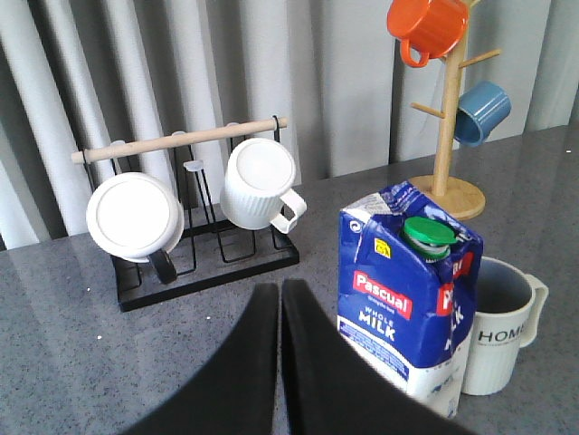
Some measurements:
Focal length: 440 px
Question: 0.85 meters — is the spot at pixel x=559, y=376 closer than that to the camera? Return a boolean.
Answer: True

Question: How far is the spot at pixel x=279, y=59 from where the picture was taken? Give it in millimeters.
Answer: 653 millimeters

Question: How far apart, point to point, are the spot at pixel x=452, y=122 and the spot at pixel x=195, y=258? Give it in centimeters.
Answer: 40.4 centimeters

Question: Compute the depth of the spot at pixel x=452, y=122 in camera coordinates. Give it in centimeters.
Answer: 63.1 centimeters

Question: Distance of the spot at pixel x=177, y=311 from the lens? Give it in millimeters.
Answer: 510 millimeters

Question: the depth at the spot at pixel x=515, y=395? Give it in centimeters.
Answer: 38.8 centimeters

